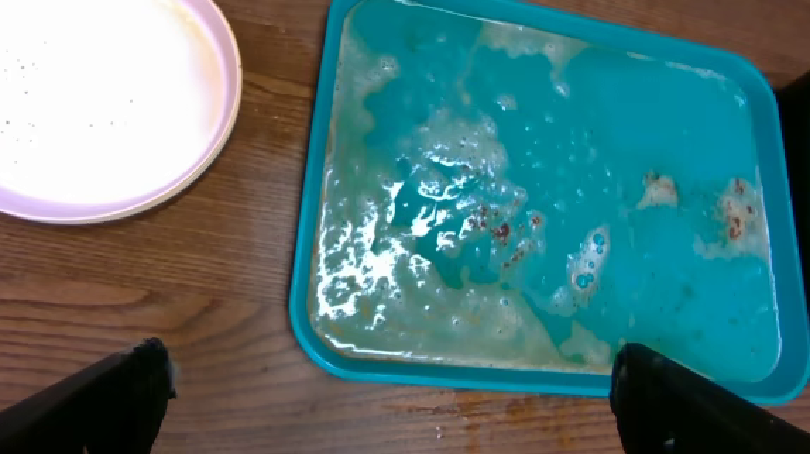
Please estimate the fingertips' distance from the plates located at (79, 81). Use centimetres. The straight-line distance between the gripper tips and the plates located at (79, 81) is 31.0 centimetres.
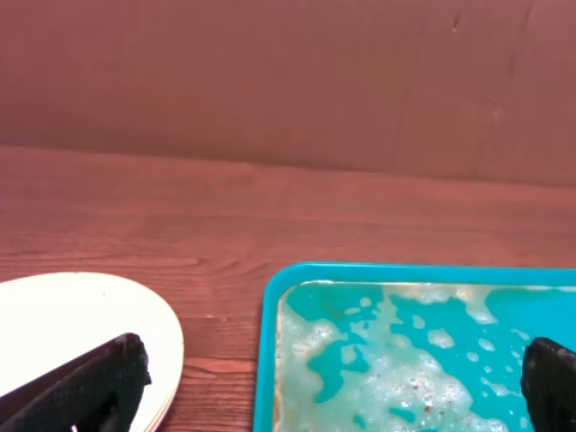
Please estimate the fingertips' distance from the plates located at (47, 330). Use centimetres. The straight-line distance between the gripper tips and the plates located at (47, 330) is 29.1 centimetres.
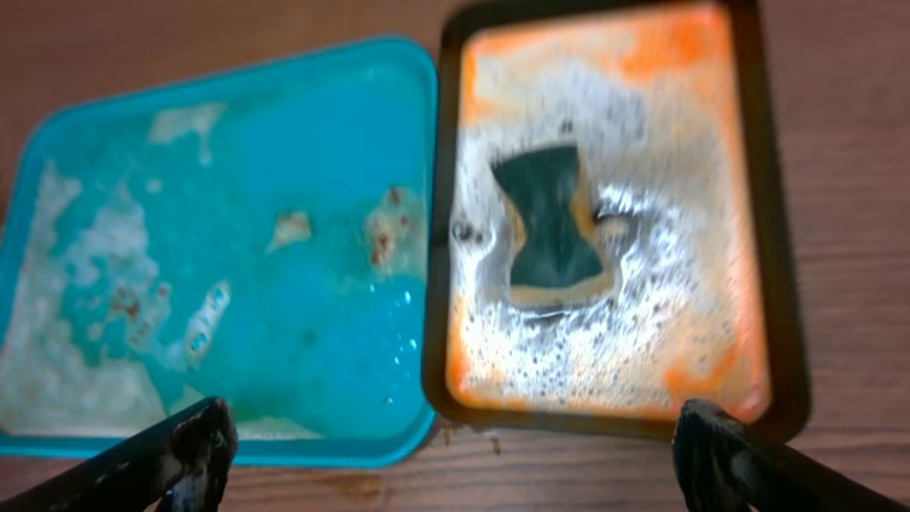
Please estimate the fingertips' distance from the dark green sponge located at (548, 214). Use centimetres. The straight-line distance between the gripper tips and the dark green sponge located at (548, 214) is 19.1 centimetres.
